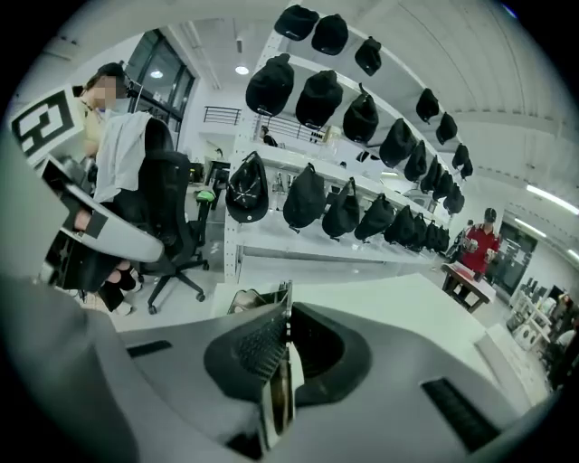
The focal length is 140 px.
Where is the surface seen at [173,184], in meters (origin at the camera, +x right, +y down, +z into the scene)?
(-0.492, -0.202, 0.427)

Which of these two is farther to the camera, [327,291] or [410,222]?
[410,222]

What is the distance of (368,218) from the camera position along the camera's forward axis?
1.977 ft

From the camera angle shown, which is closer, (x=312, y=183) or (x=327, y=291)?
(x=327, y=291)

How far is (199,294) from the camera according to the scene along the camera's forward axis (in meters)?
0.904

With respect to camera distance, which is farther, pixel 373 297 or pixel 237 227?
pixel 237 227

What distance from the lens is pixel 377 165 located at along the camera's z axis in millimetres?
3192

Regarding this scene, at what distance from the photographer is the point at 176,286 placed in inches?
36.66

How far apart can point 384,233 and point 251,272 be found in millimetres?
1045

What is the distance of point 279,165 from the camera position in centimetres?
49.0

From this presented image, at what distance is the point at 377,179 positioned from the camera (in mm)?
3167

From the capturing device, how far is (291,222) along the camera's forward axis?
21.93 inches

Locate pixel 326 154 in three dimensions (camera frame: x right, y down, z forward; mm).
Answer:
(131, -328, 507)

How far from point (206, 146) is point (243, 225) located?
17.412ft

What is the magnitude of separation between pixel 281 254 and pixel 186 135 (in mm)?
5690

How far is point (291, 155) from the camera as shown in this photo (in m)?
0.464

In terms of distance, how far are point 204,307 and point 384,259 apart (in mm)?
1394

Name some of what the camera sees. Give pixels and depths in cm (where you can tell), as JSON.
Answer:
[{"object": "white table", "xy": [390, 298], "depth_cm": 23.9}, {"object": "black cap", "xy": [246, 193], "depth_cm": 44.9}, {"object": "metal clip", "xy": [289, 297]}, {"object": "white rack", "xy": [237, 237], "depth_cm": 55.1}]
